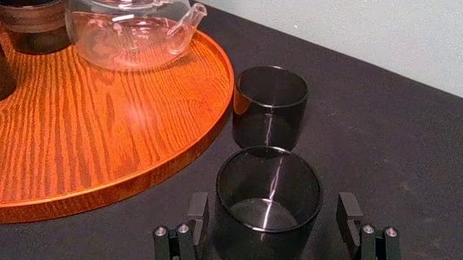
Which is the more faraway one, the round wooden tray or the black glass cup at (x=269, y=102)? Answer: The black glass cup
